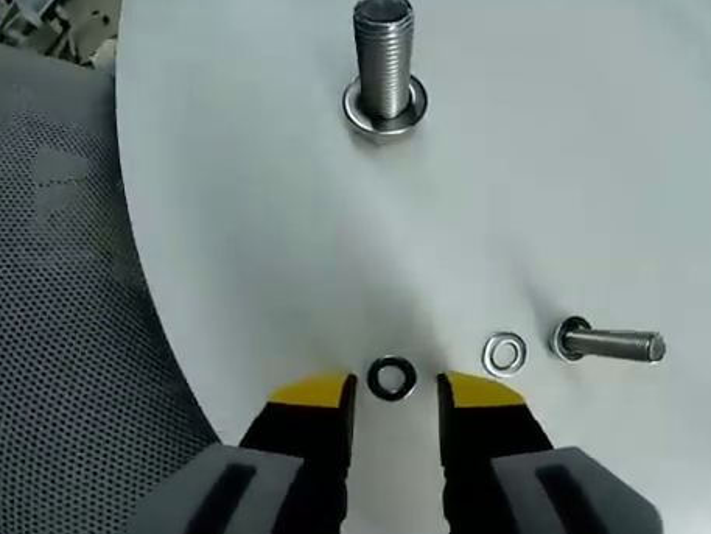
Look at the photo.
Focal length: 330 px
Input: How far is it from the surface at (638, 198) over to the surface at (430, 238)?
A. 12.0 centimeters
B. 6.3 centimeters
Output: A. 12.0 centimeters
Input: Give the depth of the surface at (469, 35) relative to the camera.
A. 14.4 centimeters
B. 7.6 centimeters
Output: A. 14.4 centimeters
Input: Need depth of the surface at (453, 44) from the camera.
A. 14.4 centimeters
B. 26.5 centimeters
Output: A. 14.4 centimeters
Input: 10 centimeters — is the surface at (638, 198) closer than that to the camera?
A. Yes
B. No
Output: B. No
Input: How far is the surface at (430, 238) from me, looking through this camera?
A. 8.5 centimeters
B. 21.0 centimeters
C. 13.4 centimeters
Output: C. 13.4 centimeters
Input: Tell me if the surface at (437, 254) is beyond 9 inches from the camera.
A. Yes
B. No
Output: B. No
